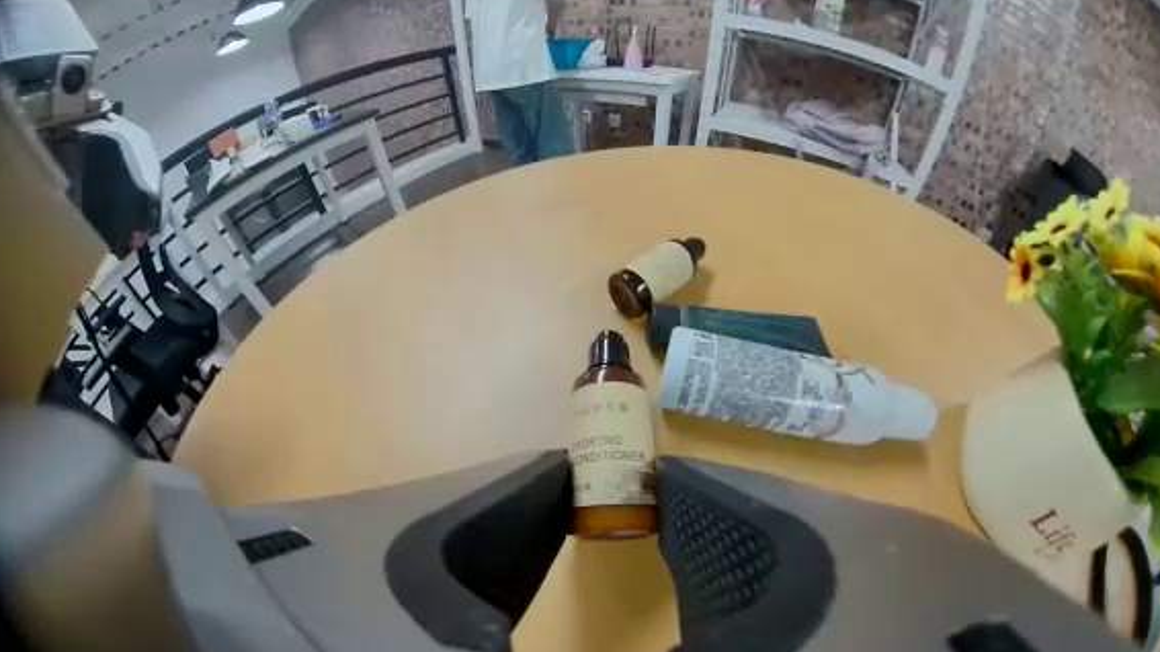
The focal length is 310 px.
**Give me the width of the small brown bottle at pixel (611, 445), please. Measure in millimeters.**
29 millimeters

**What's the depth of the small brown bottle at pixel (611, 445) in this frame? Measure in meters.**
0.101 meters

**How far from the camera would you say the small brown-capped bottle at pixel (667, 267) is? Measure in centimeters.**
18.6 centimeters

